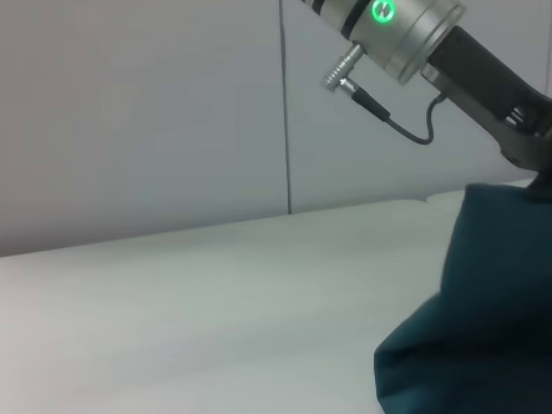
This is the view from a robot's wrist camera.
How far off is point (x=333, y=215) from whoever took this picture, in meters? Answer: The depth is 0.972m.
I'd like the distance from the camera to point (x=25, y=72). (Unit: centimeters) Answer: Its depth is about 86.1cm.
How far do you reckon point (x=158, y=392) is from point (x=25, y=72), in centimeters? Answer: Estimated: 45.1cm.
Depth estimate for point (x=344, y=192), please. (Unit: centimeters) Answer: About 101.6cm from the camera.
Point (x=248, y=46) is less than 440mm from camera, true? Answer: nope
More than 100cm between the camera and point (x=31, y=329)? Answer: nope
